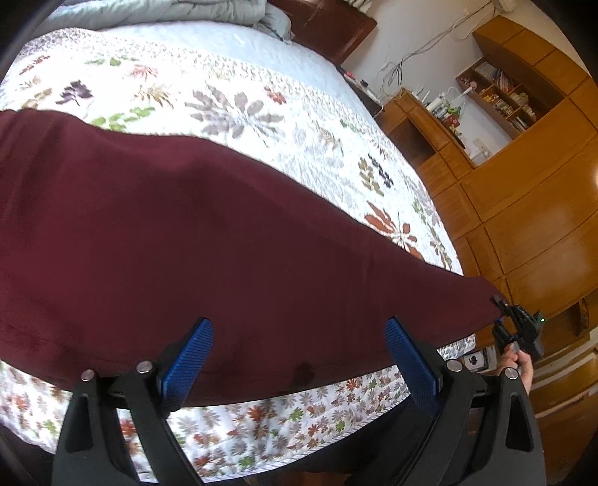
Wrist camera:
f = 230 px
Question: What's the depth to the floral bedspread near <261, 111>? Use cm. Digits only.
Answer: 32.9

Question: Please verify whether the lens is less than 200 cm from the spot at <466, 242>.
Answer: Yep.

Question: Does the dark maroon pants near <179, 239> sit beyond the 30 cm mark from the camera?
Answer: Nope.

Question: hey which is further back, the spot at <364, 401> or the spot at <446, 134>
Answer: spot at <446, 134>

Question: So how far is the floral bedspread near <261, 111> from the dark maroon pants near <179, 239>? Use cm. Digits only.
Answer: 29.2

